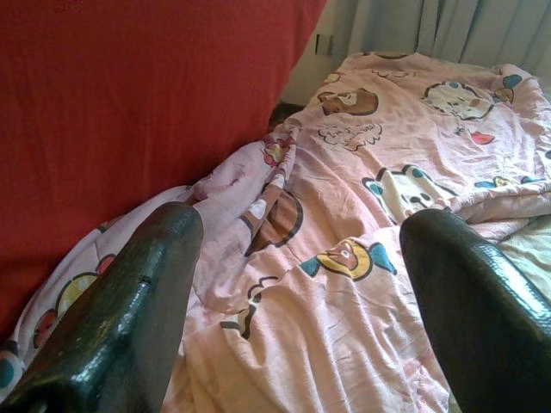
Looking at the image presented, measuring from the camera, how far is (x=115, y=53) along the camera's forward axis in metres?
0.321

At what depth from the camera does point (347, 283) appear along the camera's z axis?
415mm

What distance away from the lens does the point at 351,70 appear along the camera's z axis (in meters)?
1.128

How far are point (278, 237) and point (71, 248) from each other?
288mm

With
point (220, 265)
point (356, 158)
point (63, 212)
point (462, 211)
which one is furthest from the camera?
point (356, 158)

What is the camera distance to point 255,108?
658 millimetres

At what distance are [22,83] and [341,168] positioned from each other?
0.544 metres

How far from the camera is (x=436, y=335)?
0.276 feet

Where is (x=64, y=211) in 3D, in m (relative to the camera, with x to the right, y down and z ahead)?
(-0.244, 0.004, 0.400)

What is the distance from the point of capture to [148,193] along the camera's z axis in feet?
1.764

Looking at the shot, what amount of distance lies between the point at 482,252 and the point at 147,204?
527mm

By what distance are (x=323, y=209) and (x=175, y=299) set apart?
52.7 centimetres

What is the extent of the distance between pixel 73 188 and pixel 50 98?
12.1 cm

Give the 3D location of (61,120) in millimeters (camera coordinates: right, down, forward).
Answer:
(-197, -80, 318)

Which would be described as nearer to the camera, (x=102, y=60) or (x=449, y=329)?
(x=449, y=329)

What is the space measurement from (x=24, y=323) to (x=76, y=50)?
0.976 feet

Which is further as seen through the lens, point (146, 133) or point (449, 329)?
point (146, 133)

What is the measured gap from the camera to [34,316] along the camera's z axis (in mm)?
388

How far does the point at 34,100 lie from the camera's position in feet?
0.933

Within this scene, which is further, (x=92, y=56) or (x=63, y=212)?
(x=63, y=212)

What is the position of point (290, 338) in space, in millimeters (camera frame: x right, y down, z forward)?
(15, 139, 370)

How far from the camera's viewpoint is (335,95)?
0.970 meters

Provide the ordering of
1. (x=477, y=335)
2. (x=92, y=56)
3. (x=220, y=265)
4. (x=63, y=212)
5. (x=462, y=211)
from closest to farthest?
(x=477, y=335) → (x=92, y=56) → (x=63, y=212) → (x=220, y=265) → (x=462, y=211)
